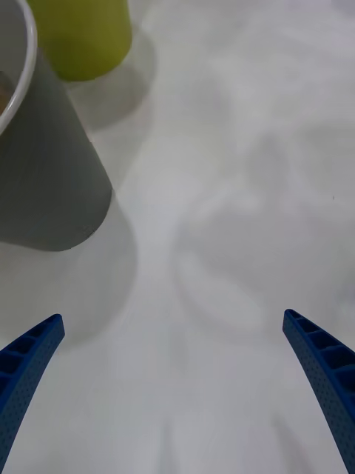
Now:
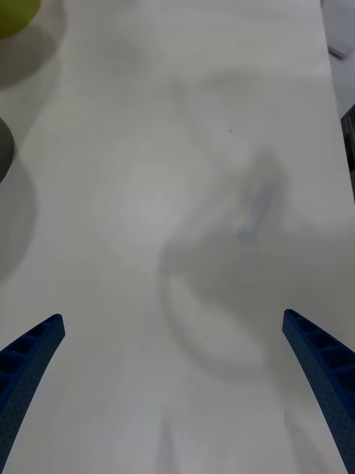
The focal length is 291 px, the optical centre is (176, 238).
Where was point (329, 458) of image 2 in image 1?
out of view
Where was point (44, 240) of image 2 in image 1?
[144, 287]
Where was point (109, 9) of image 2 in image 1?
[201, 50]
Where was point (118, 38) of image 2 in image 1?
[211, 81]
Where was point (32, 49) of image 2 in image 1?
[125, 90]
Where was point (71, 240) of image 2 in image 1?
[171, 289]
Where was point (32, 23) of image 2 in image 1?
[125, 62]
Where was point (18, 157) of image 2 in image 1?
[115, 200]
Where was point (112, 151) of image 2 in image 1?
[209, 200]
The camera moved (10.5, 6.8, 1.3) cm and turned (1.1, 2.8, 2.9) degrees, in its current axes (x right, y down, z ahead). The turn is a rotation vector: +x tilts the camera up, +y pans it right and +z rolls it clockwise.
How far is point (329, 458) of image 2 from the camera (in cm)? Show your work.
In image 1: out of view, so can't triangulate
Depth by eye ≈ 27.0 cm
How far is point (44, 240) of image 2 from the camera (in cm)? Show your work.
In image 1: (144, 287)
Lens distortion: small
Without the rotation = (144, 287) rotated by (-1.1, -2.8, -2.9) degrees = (132, 295)
Parallax in x = 132 - 44 = 88 px
Pixels from centre = 132 - 176 = -44 px
Depth = (focal length * move right - pixels from centre * move ahead) / parallax = (291 * 10.5 - (-44) * 1.3) / 88 = (3055.5 - (-57.2)) / 88 = 3112.7 / 88 = 35.4 cm
